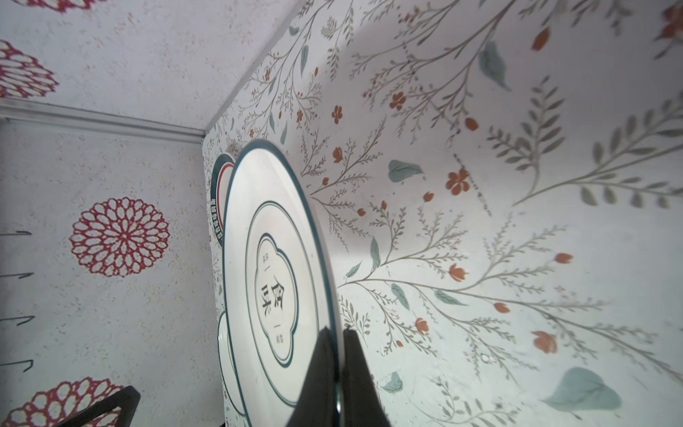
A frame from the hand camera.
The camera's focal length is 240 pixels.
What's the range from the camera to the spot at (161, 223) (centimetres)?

Around 60.2 centimetres

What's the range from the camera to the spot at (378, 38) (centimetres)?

Around 21.1 centimetres

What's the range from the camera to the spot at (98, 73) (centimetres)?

Around 41.4 centimetres

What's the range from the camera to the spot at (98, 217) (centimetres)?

Around 52.5 centimetres

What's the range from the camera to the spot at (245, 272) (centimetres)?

Around 18.9 centimetres

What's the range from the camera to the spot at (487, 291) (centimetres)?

Around 15.7 centimetres

